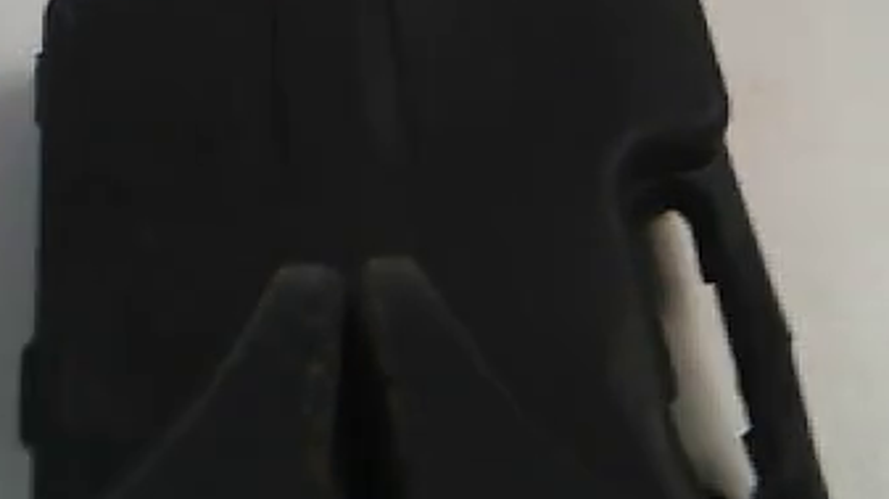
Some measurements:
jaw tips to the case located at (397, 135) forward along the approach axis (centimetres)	25.8
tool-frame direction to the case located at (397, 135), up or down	down
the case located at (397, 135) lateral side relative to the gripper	right
